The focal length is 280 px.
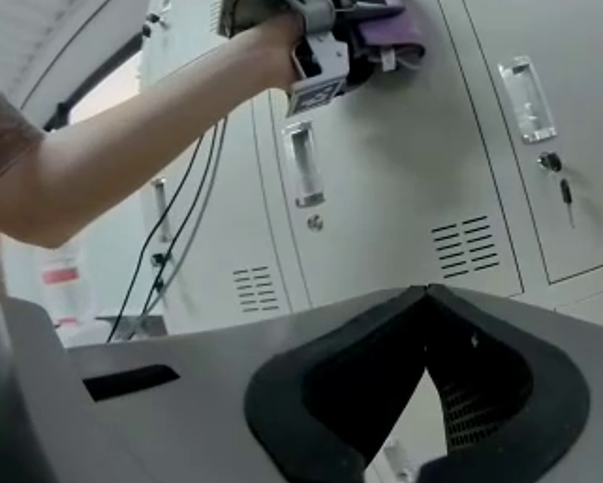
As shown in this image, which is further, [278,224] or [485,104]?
[278,224]

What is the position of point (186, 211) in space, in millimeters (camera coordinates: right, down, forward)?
(-181, -40, 477)

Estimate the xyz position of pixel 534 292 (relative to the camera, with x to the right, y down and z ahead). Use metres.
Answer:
(0.244, 0.075, 0.253)

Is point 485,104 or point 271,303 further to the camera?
point 271,303

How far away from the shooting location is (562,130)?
0.656ft

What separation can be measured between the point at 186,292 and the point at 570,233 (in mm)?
548

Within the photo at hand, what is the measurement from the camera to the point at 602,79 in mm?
158

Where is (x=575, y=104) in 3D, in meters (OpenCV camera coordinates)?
(0.290, -0.135, 0.184)

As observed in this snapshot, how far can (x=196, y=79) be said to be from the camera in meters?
0.227

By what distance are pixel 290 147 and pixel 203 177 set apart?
15.6cm

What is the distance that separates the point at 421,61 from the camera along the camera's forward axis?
266 millimetres

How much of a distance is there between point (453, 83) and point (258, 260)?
34.3 cm

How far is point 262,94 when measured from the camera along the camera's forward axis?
38.4 centimetres

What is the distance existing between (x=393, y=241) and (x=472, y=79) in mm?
213

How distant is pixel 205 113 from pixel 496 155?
0.966 feet

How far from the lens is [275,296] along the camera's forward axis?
1.371 ft

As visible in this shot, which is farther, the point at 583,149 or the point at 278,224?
the point at 278,224

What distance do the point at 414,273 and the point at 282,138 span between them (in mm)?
240

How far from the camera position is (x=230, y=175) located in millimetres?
426

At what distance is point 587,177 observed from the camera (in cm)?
19.7

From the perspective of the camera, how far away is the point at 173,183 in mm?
485
